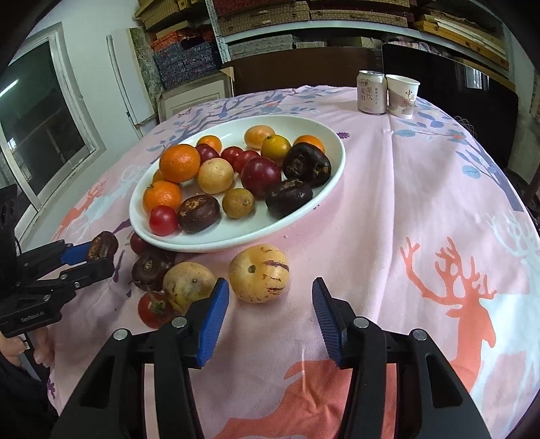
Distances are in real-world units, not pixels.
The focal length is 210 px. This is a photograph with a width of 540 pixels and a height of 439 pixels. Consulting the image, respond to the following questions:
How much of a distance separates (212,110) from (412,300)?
0.632m

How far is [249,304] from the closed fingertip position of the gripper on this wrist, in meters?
0.026

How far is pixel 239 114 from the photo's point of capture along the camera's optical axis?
1.466 ft

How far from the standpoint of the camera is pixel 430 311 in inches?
4.13

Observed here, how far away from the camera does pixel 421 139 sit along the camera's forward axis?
241mm

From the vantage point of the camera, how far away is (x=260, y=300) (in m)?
0.128

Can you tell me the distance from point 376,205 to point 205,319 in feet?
0.556

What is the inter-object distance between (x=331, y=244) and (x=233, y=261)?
3.07 inches

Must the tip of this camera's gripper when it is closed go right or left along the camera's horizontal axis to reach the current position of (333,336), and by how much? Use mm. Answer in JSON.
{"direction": "right", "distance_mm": 25}

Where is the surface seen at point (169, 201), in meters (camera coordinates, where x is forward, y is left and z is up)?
(0.193, 0.104, 0.029)

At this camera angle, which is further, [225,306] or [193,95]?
[193,95]

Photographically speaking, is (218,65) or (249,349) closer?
(249,349)

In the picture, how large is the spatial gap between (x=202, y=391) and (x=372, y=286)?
134 millimetres

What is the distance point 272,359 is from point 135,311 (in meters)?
0.130

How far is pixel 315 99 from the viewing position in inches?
16.85

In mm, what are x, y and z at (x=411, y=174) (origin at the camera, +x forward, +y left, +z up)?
(195, -163, 65)

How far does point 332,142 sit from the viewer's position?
0.211 meters

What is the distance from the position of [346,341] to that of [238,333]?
8.1cm

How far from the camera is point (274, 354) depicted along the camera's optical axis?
0.372 ft

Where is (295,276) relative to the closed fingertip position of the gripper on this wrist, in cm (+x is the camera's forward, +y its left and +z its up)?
(2.0, -1.7, 0.3)

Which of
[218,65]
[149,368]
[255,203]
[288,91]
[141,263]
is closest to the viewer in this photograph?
[149,368]

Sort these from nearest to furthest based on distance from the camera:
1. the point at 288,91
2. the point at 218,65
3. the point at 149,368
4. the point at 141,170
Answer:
the point at 149,368 → the point at 141,170 → the point at 288,91 → the point at 218,65

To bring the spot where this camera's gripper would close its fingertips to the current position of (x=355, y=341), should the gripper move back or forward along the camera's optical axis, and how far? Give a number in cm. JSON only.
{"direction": "back", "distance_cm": 6.1}

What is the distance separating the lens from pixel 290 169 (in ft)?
0.622

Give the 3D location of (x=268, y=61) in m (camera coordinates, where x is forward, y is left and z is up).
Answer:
(0.899, 0.017, 0.957)

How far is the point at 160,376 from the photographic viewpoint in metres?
0.046

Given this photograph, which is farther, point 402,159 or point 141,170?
point 141,170
